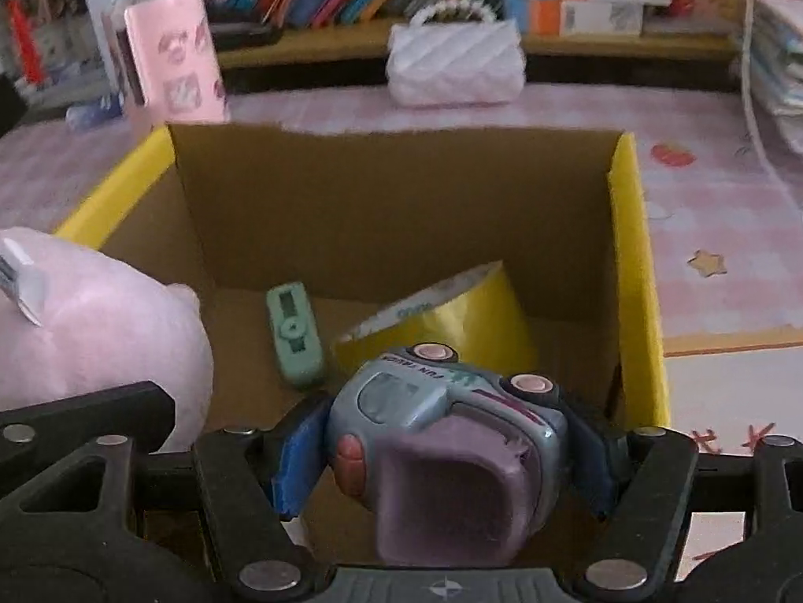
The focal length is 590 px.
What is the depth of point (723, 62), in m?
0.567
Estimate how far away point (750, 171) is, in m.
0.437
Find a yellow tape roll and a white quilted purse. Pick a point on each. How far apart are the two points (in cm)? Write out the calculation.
Yellow tape roll: at (469, 311), depth ≈ 21.8 cm
White quilted purse: at (438, 62), depth ≈ 51.0 cm
Offset across the image ≈ 19.9 cm
Depth offset = 51.0 - 21.8 = 29.2 cm
Straight-line distance = √(offset across the image² + depth offset²) = √(19.9² + 29.2²) = 35.3 cm
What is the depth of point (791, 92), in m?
0.384
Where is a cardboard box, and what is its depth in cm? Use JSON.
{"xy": [233, 212], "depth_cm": 31.6}
